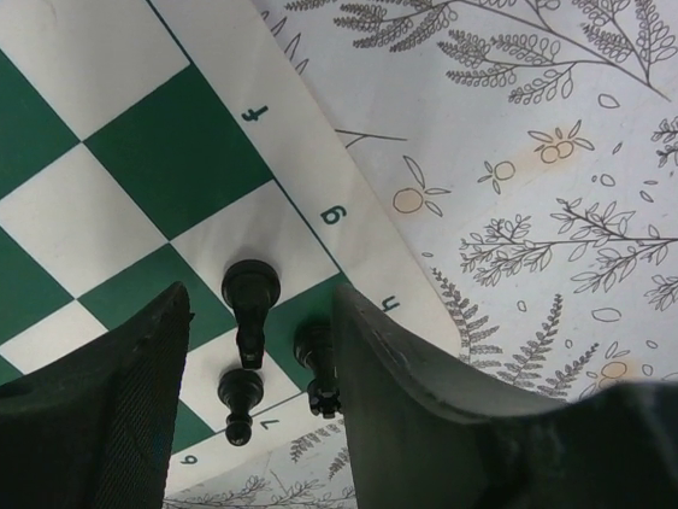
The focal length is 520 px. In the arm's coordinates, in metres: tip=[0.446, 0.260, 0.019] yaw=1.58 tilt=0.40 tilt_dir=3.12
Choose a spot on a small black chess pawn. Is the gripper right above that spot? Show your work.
Small black chess pawn: at (239, 390)
Going straight down, the gripper lands at: (261, 292)
Gap right in the picture ≈ -0.008 m
Gap up in the picture ≈ -0.044 m
Picture right, in the arm's axes = (cos(yaw), sin(yaw)) = (cos(1.58), sin(1.58)) = (-0.009, 1.000)
Picture up, in the arm's axes = (-sin(yaw), cos(yaw)) = (-1.000, -0.009)
Move = gap right × picture right + gap up × picture up = -0.008 × (-0.009, 1.000) + (-0.044) × (-1.000, -0.009) = (0.044, -0.008) m
Target = tip + move = (0.446, 0.260) + (0.044, -0.008) = (0.490, 0.252) m
Distance to move = √(0.044² + (-0.008)²) = 0.045 m
Lined up (within 0.02 m)? 0.045 ≥ 0.02, so no
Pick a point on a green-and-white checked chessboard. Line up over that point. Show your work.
Green-and-white checked chessboard: at (16, 168)
Going straight down, the gripper lands at: (261, 292)
Gap right in the picture ≈ -0.067 m
Gap up in the picture ≈ 0.035 m
Picture right, in the arm's axes = (cos(yaw), sin(yaw)) = (cos(1.58), sin(1.58)) = (-0.009, 1.000)
Picture up, in the arm's axes = (-sin(yaw), cos(yaw)) = (-1.000, -0.009)
Move = gap right × picture right + gap up × picture up = -0.067 × (-0.009, 1.000) + 0.035 × (-1.000, -0.009) = (-0.034, -0.067) m
Target = tip + move = (0.446, 0.260) + (-0.034, -0.067) = (0.412, 0.193) m
Distance to move = √((-0.034)² + (-0.067)²) = 0.075 m
Lined up before moving (within 0.02 m)? 0.075 ≥ 0.02, so no
